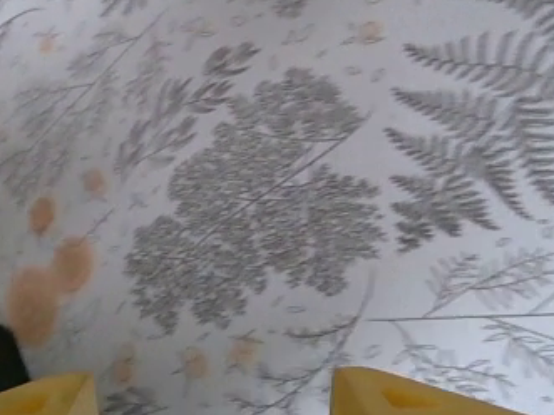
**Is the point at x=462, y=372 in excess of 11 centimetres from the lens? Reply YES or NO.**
YES

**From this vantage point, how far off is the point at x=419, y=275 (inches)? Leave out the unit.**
11

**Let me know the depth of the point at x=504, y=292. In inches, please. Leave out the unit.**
11

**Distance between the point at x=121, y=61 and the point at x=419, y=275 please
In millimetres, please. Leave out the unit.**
202

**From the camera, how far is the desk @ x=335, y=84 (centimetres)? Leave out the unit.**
30

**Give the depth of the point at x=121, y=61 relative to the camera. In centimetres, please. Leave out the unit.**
36

